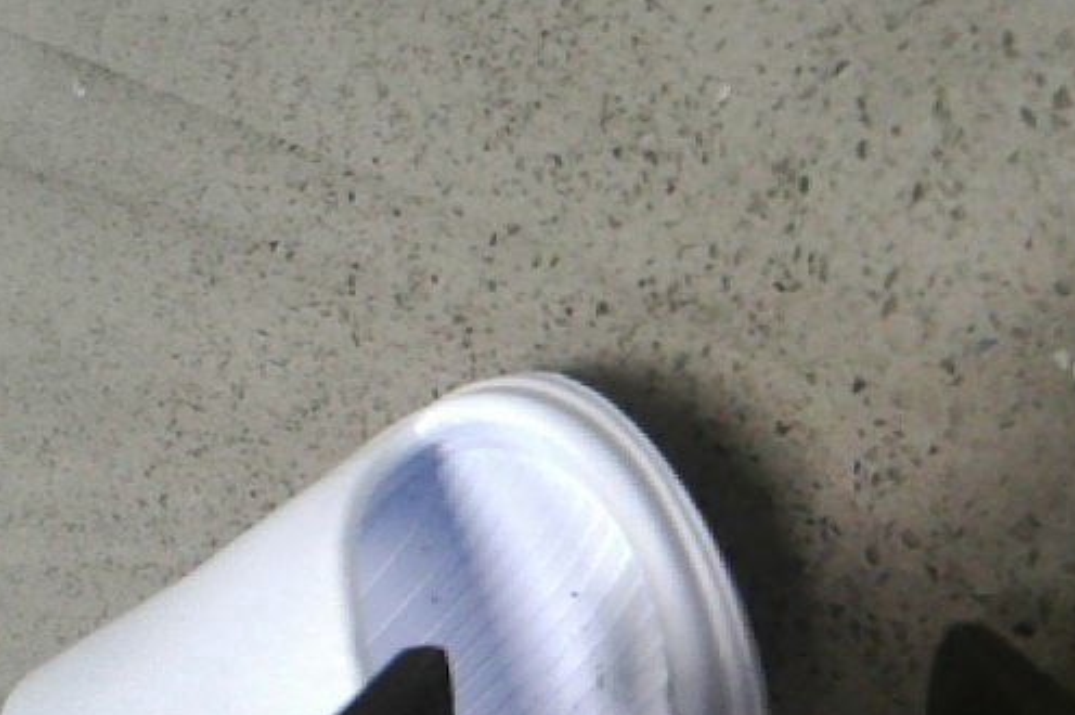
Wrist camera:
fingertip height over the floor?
Around 36 mm.
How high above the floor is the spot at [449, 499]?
Around 19 mm.
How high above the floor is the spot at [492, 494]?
Around 18 mm.
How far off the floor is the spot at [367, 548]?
Around 35 mm.
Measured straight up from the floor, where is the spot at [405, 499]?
Around 26 mm.
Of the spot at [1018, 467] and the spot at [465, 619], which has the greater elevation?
The spot at [465, 619].
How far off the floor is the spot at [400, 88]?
Around 0 mm.
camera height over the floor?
Around 132 mm.
